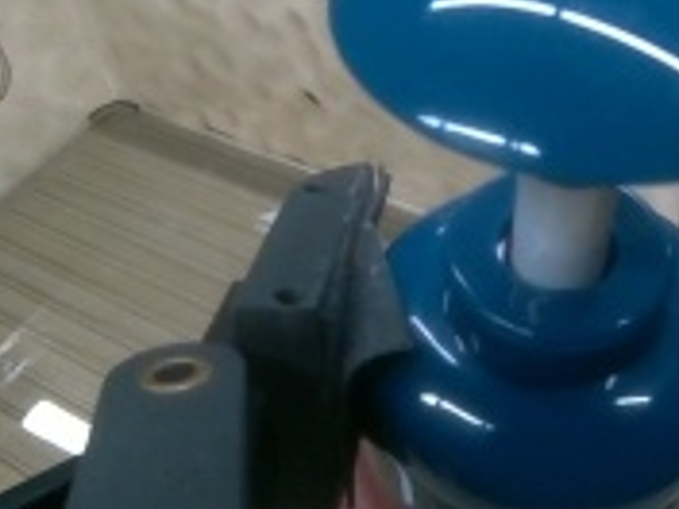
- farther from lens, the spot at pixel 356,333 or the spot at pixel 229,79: spot at pixel 229,79
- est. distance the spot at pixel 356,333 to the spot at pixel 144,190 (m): 0.22
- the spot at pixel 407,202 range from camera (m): 0.26
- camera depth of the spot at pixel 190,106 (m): 0.30
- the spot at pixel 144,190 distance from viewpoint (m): 0.29
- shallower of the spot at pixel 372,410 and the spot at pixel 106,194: spot at pixel 372,410
